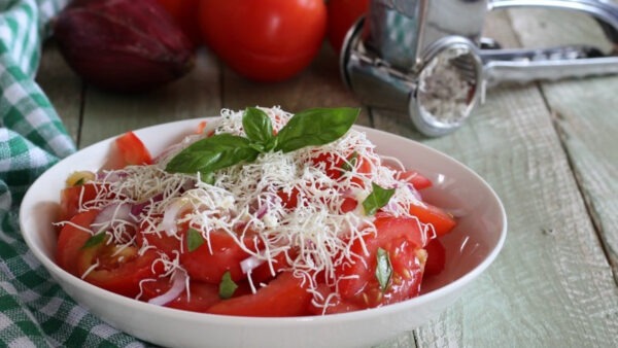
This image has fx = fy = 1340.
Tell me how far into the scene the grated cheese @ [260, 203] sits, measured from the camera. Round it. 55cm.
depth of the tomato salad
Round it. 54cm.
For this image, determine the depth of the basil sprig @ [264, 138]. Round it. 58cm.
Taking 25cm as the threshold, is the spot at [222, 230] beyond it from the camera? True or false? True.
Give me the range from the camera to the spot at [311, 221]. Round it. 54cm.
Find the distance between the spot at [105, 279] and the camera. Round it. 55cm.
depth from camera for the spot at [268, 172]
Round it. 56cm.
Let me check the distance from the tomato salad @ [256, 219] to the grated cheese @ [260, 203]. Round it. 1cm.
